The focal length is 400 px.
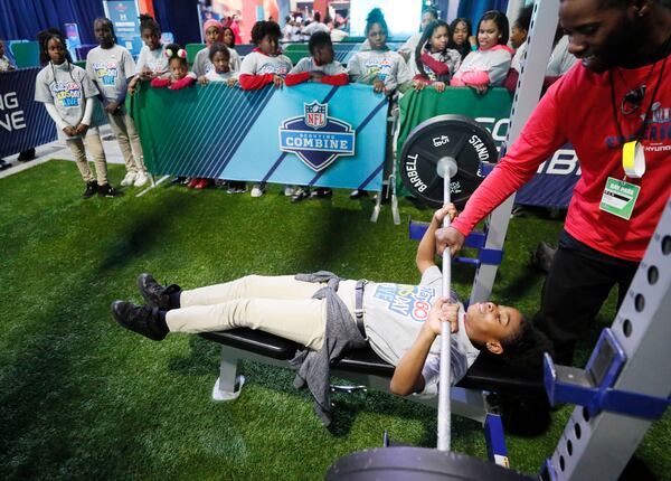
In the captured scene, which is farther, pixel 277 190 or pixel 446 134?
pixel 277 190

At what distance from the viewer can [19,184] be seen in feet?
14.9

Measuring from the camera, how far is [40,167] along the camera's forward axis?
5031mm

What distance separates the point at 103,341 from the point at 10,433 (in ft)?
1.96

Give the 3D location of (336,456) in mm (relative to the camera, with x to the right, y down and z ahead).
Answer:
(2, 937, 1741)

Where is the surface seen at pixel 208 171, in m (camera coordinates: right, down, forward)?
(-1.34, -0.73, 4.25)

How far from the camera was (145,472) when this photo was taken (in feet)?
5.50

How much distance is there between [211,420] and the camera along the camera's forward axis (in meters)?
1.89

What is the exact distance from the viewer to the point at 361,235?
3.48 metres

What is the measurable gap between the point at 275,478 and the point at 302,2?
19.8m

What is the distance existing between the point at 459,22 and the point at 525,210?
2.09 m

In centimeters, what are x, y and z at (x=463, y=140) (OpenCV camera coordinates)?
(65, -51, 204)

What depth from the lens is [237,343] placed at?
1.72m

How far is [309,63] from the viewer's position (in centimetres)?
418

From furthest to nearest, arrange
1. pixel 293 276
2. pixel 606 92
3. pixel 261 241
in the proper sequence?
1. pixel 261 241
2. pixel 293 276
3. pixel 606 92

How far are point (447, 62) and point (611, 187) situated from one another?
3.26m

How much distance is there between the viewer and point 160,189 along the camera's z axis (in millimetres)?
4406

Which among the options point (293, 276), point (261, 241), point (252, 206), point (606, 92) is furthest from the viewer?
point (252, 206)

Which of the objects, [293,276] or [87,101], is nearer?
[293,276]

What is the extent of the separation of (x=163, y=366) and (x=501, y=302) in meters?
2.09

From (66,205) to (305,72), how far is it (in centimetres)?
272

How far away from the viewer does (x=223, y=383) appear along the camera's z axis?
6.46 feet

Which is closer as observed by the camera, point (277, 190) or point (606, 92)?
point (606, 92)
